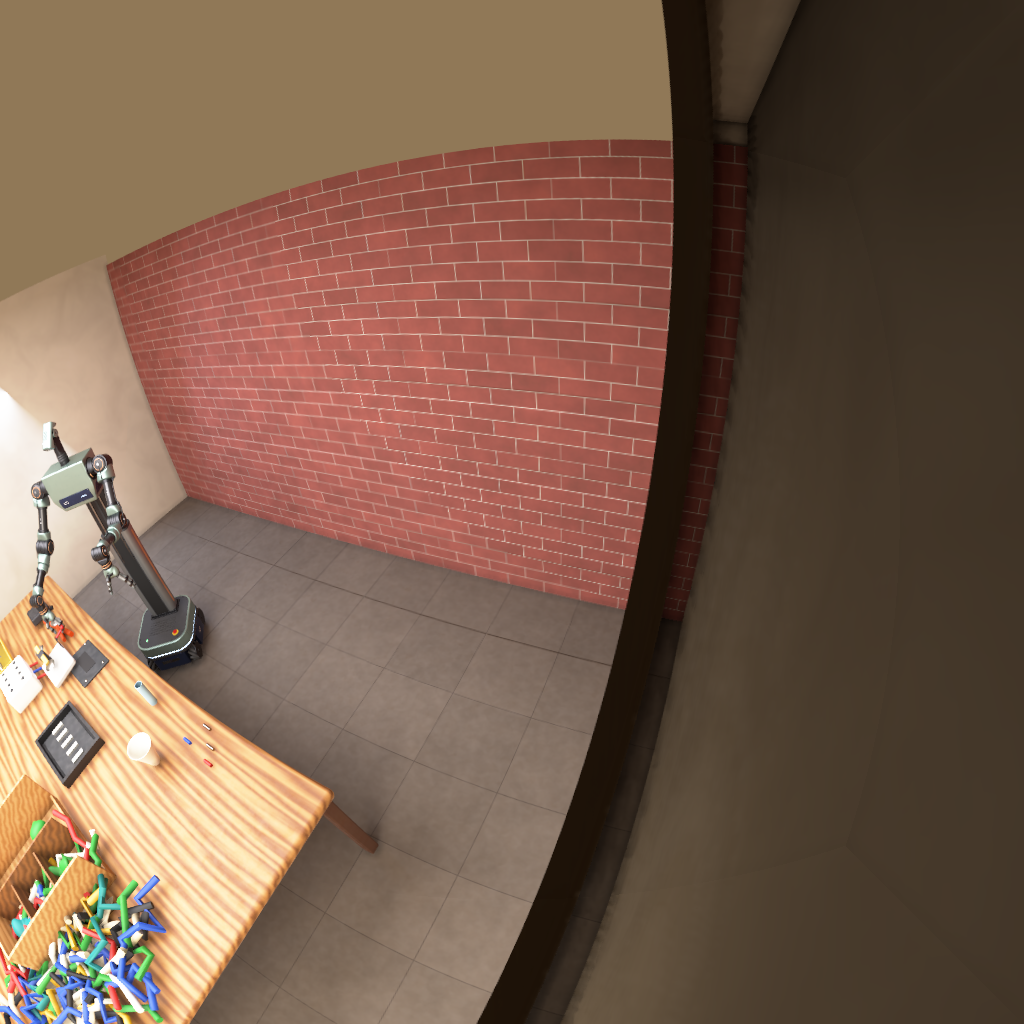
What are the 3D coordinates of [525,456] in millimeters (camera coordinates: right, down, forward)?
(70, -287, 2545)

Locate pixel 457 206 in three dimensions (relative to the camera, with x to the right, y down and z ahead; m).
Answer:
(-0.239, -1.337, 1.869)

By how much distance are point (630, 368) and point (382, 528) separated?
81.37 inches

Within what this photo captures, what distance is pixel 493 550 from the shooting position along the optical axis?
3.056 meters

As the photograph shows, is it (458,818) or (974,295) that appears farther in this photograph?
(458,818)

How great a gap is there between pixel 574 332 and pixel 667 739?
1.684 m

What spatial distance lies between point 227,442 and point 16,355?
211.3cm

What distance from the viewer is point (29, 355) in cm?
246.8

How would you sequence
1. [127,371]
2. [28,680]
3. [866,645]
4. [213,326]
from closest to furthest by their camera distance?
[866,645] < [28,680] < [213,326] < [127,371]

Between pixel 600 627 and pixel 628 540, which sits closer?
pixel 628 540

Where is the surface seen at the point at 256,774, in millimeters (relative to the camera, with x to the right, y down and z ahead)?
(-923, 948, 1444)

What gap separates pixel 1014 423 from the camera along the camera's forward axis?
0.112 m

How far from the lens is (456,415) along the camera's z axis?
255.4 centimetres

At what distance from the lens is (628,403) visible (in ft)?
7.060

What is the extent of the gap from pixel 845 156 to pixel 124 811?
251.1cm

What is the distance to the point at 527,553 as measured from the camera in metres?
2.958

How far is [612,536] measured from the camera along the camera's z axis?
2.636 m

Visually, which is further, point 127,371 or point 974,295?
point 127,371

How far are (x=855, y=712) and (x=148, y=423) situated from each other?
17.126ft

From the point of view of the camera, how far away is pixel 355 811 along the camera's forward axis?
1.981m

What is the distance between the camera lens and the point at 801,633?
371 millimetres

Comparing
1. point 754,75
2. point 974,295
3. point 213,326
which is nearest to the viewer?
point 974,295

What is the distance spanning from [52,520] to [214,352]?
2190 mm
